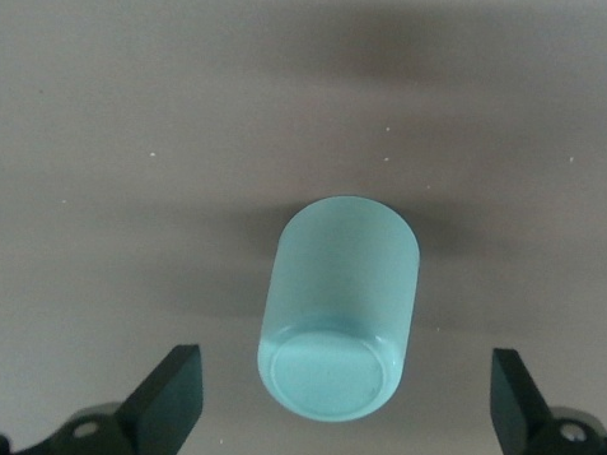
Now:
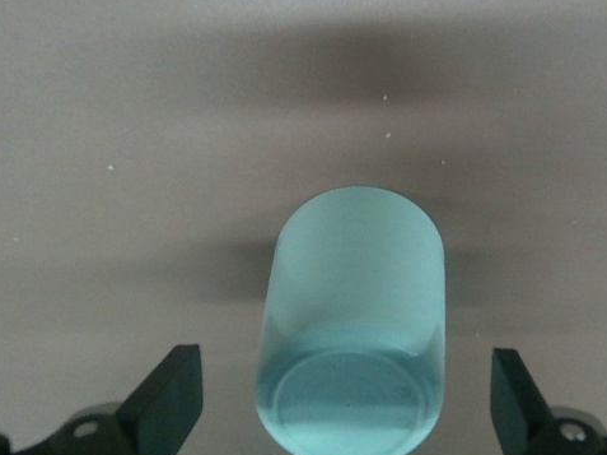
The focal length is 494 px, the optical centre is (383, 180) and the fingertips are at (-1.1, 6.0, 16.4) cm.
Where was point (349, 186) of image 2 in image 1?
[347, 196]
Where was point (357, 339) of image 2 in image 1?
[340, 324]
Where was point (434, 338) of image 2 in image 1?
[401, 329]
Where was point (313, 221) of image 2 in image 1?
[314, 223]
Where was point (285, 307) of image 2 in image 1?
[285, 294]
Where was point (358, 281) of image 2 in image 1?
[345, 279]
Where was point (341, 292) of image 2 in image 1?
[331, 287]
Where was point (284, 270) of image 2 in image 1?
[286, 262]
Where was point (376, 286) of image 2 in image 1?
[359, 285]
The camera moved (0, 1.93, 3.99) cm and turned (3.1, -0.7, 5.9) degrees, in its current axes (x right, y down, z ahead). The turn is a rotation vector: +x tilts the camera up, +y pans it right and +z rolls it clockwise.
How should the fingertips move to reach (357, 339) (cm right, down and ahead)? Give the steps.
Same point in image 1: (340, 324)
Lens distortion: small
Corrected for the turn = (340, 324) rotated by (-3.1, 0.7, -5.9) degrees = (362, 357)
Shift in y = 357 − 339 = 18 px
Pixels from centre = 357 − 180 = 177 px
Depth = (focal length × move down − pixels from centre × move ahead) ÷ shift = (494 × 1.93 − 177 × 3.99) ÷ 18 = (953.42 − 706.23) ÷ 18 = 247.19 ÷ 18 = 13.7 cm
Right of the camera = (x − centre x) × depth ÷ focal length = (357 − 383) × 13.7 ÷ 494 = -0.7 cm
Down from the camera = (y − centre y) × depth ÷ focal length = (339 − 180) × 13.7 ÷ 494 = 4.4 cm
Offset = (right, down, depth) − fingertips = (-0.7, 4.4, 13.7) − (-1.1, 6.0, 16.4) = (0.4, -1.6, -2.7) cm
Would closing now pinch that exact spot? no
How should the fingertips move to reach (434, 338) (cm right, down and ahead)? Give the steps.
Same point in image 1: (401, 329)
Lens distortion: small
Corrected for the turn = (401, 329) rotated by (-3.1, 0.7, -5.9) degrees = (424, 356)
Shift in y = 356 − 338 = 18 px
Pixels from centre = 356 − 180 = 176 px
Depth = (focal length × move down − pixels from centre × move ahead) ÷ shift = (494 × 1.93 − 176 × 3.99) ÷ 18 = (953.42 − 702.24) ÷ 18 = 251.18 ÷ 18 = 14.0 cm
Right of the camera = (x − centre x) × depth ÷ focal length = (434 − 383) × 14.0 ÷ 494 = 1.4 cm
Down from the camera = (y − centre y) × depth ÷ focal length = (338 − 180) × 14.0 ÷ 494 = 4.5 cm
Offset = (right, down, depth) − fingertips = (1.4, 4.5, 14.0) − (-1.1, 6.0, 16.4) = (2.5, -1.5, -2.4) cm
Would closing now pinch that exact spot? maybe
